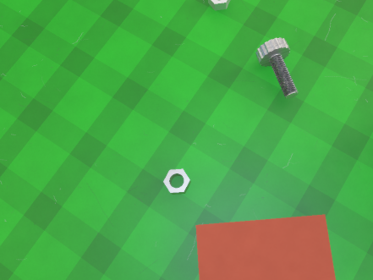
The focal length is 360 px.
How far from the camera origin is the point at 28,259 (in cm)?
25.1

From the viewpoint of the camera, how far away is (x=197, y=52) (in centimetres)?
28.3

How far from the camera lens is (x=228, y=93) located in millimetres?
270

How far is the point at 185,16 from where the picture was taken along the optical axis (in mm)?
294

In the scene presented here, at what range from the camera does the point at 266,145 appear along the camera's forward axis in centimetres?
25.5

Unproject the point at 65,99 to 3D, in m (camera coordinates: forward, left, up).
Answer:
(0.284, 0.093, 0.031)

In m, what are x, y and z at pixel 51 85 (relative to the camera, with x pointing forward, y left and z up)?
(0.289, 0.105, 0.043)

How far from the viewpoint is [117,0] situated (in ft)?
1.004

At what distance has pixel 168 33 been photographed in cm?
29.1

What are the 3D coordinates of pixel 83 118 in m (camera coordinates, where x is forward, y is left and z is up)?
(0.278, 0.078, 0.016)

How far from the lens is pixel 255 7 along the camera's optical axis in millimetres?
289

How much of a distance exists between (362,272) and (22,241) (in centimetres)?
23.0

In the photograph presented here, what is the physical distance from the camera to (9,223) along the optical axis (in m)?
0.261
